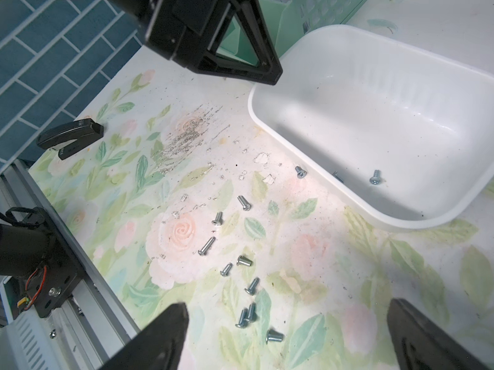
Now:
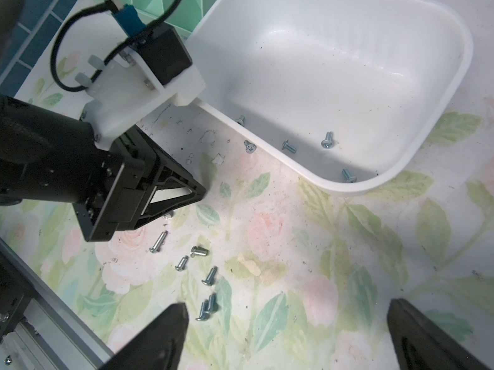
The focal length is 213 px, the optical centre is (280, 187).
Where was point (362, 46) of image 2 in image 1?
[414, 98]
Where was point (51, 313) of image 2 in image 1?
[97, 296]
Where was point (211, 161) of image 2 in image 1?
[262, 180]
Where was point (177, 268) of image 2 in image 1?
[222, 273]
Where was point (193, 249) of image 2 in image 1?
[239, 258]
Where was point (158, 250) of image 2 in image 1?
[205, 253]
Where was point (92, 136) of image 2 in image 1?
moved
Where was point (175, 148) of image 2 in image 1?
[230, 164]
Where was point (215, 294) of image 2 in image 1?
[255, 304]
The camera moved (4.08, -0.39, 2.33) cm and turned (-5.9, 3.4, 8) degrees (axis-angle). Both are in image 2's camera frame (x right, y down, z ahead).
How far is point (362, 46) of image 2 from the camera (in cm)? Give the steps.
Match in image 1: (414, 98)
Lens distortion: small, but non-square pixels can throw off triangulation
Depth ≈ 23.6 cm
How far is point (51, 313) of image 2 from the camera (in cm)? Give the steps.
Match in image 1: (97, 296)
Lens distortion: small, but non-square pixels can throw off triangulation
Depth ≈ 26.9 cm
